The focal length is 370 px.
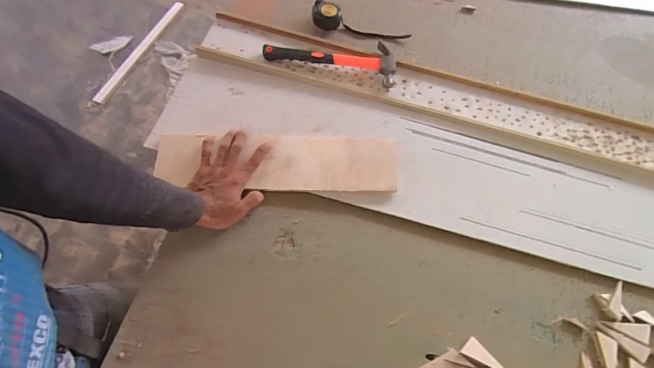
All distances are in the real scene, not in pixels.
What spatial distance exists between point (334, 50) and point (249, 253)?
43.5cm

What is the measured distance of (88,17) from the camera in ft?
5.70

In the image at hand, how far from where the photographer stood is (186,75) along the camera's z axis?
0.72m

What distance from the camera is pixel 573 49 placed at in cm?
82.0

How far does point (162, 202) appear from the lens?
19.60 inches

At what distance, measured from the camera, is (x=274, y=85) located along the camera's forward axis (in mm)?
726

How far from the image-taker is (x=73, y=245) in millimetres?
1303

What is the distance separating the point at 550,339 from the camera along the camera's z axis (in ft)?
1.86

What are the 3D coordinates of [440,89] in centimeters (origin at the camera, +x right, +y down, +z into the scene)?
(22.8, -18.9, 73.9)

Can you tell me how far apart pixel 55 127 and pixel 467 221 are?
0.59 meters

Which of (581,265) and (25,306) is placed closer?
(25,306)

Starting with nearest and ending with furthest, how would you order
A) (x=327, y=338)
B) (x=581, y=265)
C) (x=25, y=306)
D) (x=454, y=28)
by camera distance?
(x=25, y=306), (x=327, y=338), (x=581, y=265), (x=454, y=28)

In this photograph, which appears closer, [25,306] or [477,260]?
[25,306]

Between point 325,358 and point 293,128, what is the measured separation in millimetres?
393

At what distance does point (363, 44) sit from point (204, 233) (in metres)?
0.50

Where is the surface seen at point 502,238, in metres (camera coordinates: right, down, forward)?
(0.298, 0.093, 0.627)

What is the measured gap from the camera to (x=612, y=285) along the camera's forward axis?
1.964 ft

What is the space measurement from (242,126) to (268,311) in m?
0.34

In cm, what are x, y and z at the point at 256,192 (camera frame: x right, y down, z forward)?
(-11.7, 1.4, 61.6)

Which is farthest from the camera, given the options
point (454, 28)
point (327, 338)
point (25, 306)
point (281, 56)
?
point (454, 28)

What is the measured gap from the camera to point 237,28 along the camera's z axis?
771 mm

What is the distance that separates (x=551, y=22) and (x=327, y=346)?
0.85 m

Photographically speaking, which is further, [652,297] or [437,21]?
[437,21]
